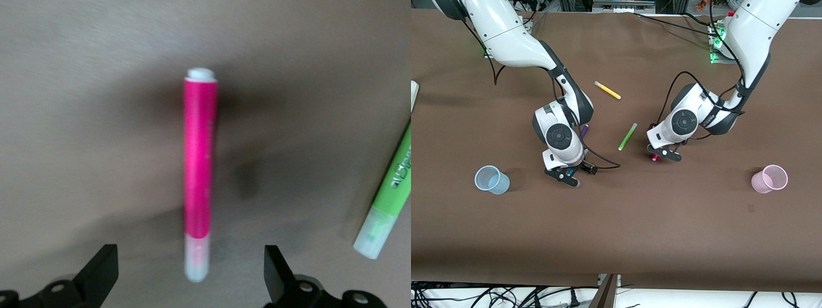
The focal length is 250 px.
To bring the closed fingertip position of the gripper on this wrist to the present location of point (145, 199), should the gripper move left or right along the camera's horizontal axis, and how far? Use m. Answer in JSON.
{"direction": "left", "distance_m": 0.030}

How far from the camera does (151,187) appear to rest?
0.518 ft

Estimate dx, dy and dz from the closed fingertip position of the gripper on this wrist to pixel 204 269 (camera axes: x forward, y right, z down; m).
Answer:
(0.017, 0.008, 0.020)

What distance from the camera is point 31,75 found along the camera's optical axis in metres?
0.127

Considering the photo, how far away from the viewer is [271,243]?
186mm

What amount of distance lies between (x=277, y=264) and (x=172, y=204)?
2.92 inches

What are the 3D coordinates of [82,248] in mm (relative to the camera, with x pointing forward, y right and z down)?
(172, -87, 64)

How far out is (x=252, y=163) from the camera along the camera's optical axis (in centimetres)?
16.0

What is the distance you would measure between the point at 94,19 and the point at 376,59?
6.06 inches

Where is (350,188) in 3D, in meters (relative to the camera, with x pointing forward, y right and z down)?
(0.175, 0.101, 0.022)

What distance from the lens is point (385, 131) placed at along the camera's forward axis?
0.525 ft

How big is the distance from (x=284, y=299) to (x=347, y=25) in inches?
5.47

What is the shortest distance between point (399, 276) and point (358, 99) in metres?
0.169

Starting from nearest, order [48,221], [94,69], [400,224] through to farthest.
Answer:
[94,69] → [48,221] → [400,224]

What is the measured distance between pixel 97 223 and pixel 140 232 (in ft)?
0.093

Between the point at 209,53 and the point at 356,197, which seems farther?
the point at 356,197

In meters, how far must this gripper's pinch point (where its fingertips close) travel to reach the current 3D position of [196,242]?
0.006

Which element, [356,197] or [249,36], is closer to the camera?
[249,36]

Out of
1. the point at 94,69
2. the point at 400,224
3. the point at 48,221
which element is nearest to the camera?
the point at 94,69

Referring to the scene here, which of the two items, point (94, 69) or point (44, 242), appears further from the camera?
point (44, 242)

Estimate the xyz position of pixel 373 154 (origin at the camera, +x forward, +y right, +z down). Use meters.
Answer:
(0.166, 0.112, -0.001)

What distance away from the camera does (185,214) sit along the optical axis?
0.556ft

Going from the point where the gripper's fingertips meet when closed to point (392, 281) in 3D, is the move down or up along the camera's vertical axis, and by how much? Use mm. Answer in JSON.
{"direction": "down", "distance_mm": 46}

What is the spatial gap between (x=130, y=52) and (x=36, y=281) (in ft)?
0.572

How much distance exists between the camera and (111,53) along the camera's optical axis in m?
0.127

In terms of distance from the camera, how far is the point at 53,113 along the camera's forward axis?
5.34 inches

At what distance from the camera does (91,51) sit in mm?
125
